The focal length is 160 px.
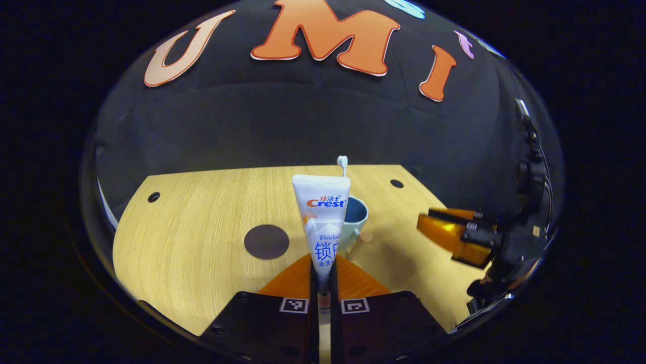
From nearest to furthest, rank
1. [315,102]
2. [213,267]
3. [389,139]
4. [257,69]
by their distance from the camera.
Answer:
[213,267], [257,69], [315,102], [389,139]

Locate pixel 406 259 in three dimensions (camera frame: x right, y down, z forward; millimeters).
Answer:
(203, 207, 319)

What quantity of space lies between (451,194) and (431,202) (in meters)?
0.896

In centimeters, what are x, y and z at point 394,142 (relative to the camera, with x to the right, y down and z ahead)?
(33.0, -22.0, 66.9)

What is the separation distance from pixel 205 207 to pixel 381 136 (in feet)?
2.295

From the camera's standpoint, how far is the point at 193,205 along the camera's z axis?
354 millimetres

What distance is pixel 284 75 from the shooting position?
0.349 meters

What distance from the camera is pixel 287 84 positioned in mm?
375

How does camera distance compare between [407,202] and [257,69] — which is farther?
[407,202]

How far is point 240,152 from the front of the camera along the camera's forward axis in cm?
49.0

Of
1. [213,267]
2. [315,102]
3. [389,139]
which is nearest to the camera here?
[213,267]

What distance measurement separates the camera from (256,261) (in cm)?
27.5

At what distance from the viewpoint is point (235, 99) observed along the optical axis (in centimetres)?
35.3

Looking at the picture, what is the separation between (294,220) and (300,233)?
0.046 meters

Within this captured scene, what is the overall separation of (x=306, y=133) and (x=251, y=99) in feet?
0.752

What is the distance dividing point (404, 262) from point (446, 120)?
0.835 meters

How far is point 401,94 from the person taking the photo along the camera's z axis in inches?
18.60

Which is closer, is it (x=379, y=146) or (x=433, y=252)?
(x=433, y=252)

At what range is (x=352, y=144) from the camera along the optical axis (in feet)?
2.024

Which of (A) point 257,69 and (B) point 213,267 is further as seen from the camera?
(A) point 257,69

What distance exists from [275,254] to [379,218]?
0.988 ft

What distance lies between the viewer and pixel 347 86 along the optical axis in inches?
16.89

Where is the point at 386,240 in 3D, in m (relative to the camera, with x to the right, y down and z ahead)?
(0.161, 0.163, 0.367)
